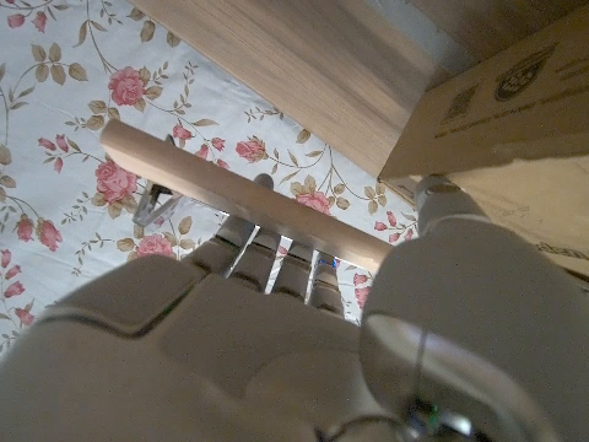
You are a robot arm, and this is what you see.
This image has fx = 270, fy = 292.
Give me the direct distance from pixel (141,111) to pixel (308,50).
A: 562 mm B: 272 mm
B
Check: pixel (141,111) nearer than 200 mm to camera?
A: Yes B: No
B
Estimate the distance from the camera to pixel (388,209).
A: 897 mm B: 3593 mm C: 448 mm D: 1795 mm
C
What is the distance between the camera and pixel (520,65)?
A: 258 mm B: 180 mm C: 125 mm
C
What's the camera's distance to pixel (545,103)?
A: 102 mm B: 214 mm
A
